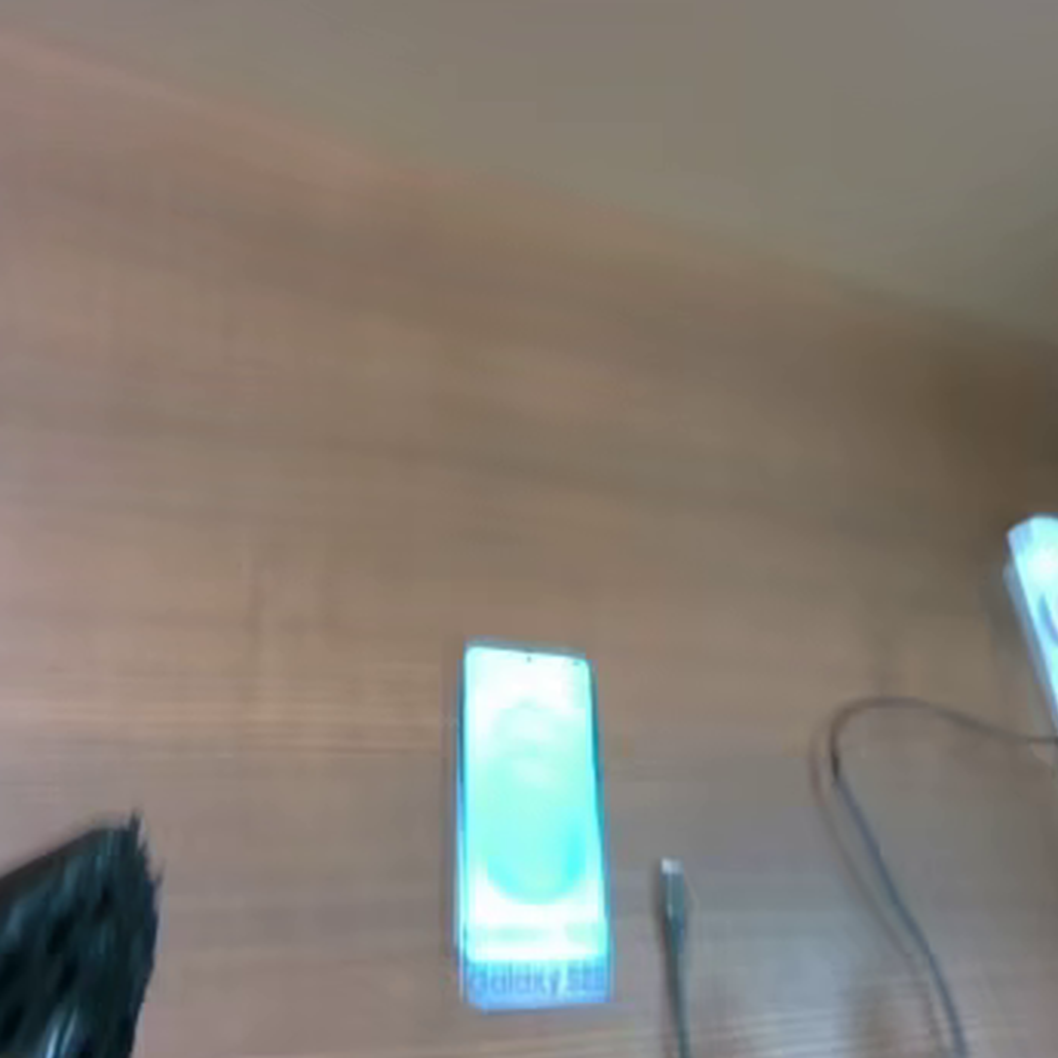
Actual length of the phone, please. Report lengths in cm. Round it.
Around 16 centimetres

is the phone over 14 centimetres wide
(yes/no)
No

